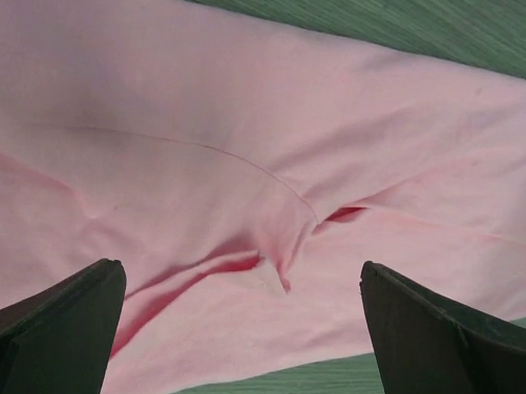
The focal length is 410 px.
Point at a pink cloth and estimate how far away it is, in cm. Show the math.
Pixel: (239, 156)
Edge pixels: (249, 18), (249, 376)
Size in the image = 376 - 18 = 358 px
Physical size ≈ 21.7 cm
Distance = focal length · physical size / size in the image = 410 · 21.7 / 358 = 24.9 cm
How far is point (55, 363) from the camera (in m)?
0.095
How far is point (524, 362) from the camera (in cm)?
6.2
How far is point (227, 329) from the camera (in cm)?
25.6
